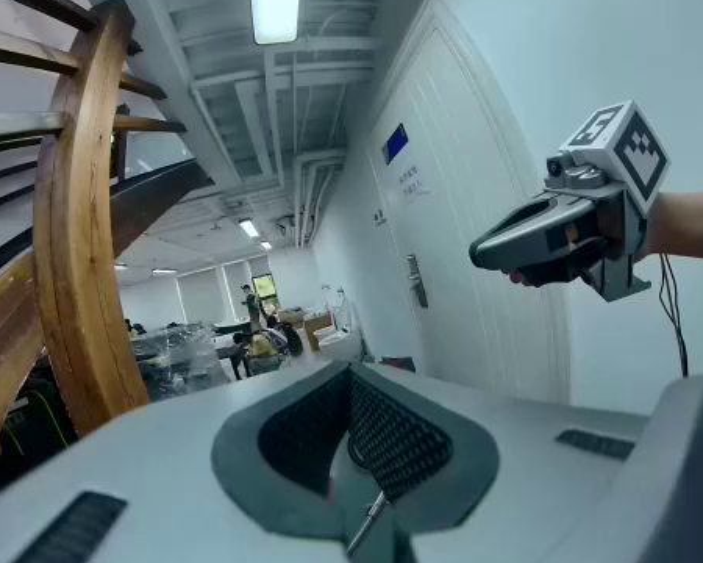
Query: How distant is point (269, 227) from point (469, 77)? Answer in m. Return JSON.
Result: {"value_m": 4.03}
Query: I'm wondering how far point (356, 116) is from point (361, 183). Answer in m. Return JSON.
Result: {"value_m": 0.58}
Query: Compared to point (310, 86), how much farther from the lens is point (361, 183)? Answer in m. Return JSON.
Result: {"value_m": 0.70}
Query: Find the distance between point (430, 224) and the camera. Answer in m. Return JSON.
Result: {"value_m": 1.19}
